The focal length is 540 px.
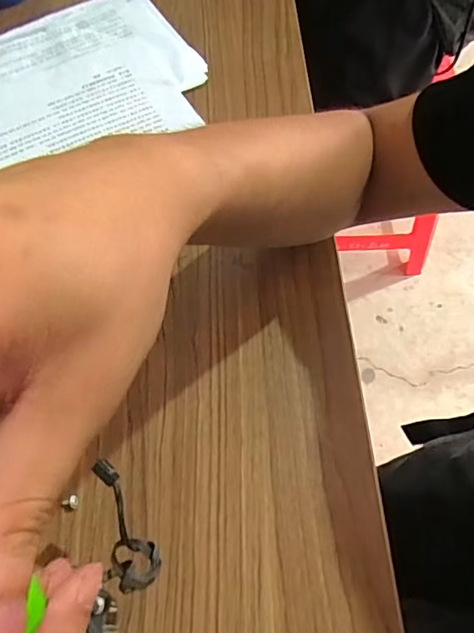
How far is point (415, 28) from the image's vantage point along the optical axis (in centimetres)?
74.9

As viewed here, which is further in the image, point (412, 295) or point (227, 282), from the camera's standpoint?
point (412, 295)

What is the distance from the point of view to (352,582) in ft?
0.952

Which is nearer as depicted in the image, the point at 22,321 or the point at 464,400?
the point at 22,321

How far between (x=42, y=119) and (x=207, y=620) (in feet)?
1.332

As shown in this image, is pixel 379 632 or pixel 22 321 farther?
pixel 379 632

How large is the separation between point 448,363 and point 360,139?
0.924 m

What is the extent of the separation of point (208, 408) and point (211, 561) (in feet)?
0.285

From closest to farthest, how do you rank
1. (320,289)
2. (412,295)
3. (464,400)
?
(320,289) < (464,400) < (412,295)

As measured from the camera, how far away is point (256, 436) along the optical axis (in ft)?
1.089

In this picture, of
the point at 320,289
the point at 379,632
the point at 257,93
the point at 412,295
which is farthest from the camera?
the point at 412,295

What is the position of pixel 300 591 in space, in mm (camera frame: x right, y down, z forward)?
(33, 143, 290)

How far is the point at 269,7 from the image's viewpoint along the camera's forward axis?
0.550m

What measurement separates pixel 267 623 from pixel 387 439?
0.836 m

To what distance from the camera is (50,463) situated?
0.116m

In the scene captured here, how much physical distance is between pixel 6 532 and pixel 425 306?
1.190 m

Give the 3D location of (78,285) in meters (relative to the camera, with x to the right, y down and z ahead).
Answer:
(-0.035, -0.007, 0.116)

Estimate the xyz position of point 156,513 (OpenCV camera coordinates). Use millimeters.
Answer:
(-46, 112, 312)

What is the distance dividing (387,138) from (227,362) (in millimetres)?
172

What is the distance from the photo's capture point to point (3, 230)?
109mm

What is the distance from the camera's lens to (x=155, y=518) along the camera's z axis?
1.020 ft

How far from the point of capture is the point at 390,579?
0.291 m

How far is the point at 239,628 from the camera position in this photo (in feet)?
0.925
